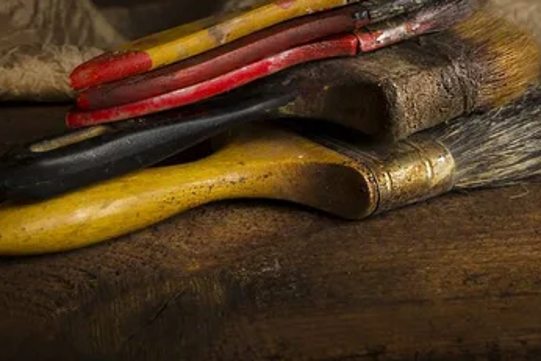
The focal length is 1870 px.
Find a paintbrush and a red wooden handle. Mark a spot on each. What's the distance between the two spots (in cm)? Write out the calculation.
Paintbrush: pixel (293, 178), depth ≈ 69.5 cm
Red wooden handle: pixel (219, 83), depth ≈ 69.2 cm
Offset across the image ≈ 4.5 cm
Depth offset = 69.5 − 69.2 = 0.3 cm
Distance = √(offset across the image² + depth offset²) = √(4.5² + 0.3²) = 4.5 cm
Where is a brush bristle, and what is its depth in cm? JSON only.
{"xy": [515, 141], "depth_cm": 72.7}
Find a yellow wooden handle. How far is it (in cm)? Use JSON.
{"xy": [175, 196], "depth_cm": 67.4}
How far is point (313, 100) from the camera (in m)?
0.704
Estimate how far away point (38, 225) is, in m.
0.644
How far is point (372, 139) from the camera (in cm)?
70.2
